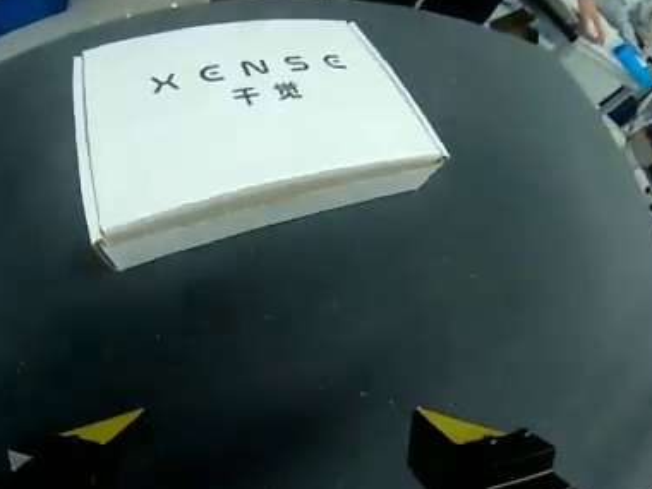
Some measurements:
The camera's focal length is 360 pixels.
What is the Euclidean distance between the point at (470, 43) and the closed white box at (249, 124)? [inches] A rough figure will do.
Around 14 inches

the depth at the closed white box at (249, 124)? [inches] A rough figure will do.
Around 7 inches

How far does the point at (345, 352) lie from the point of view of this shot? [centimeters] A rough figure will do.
Around 19 centimeters

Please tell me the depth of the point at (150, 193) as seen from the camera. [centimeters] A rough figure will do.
Around 15 centimeters

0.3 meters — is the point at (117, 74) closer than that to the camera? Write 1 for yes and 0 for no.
1

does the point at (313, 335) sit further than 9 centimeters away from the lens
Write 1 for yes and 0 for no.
1

